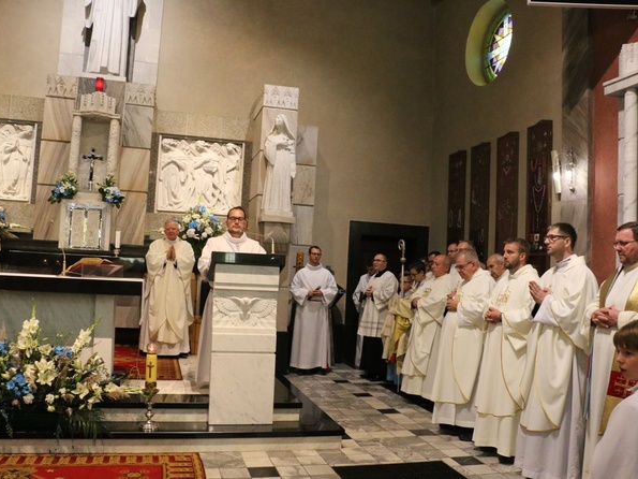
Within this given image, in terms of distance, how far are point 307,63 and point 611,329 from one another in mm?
8177

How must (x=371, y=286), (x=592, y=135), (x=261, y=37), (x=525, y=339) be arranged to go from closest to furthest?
(x=525, y=339) < (x=592, y=135) < (x=371, y=286) < (x=261, y=37)

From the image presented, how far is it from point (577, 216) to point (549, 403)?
3093 millimetres

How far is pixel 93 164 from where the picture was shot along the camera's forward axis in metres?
8.98

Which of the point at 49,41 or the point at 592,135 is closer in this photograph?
the point at 592,135

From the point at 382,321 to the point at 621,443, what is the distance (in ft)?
22.2

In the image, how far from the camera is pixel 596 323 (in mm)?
4121

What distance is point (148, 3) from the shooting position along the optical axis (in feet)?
34.2

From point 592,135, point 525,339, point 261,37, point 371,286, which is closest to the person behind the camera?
point 525,339

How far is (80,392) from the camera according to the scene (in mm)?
4541

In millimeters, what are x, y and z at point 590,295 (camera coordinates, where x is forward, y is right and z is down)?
(4541, 1955, 406)

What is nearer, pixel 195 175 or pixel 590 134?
pixel 590 134

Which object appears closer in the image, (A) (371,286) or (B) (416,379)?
(B) (416,379)

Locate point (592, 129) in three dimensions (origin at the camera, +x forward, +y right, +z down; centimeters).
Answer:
(691, 300, -120)

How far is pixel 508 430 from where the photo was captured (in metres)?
4.96

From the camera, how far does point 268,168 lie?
9.16m

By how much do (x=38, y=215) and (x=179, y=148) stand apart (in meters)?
2.42

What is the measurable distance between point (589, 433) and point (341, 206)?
723 cm

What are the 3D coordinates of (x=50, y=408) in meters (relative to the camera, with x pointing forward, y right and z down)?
(4.39, -1.89, 1.19)

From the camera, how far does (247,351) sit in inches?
195

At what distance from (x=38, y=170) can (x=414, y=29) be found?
704 cm

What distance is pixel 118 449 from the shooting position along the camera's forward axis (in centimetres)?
459

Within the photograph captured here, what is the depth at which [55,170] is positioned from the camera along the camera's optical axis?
30.5ft
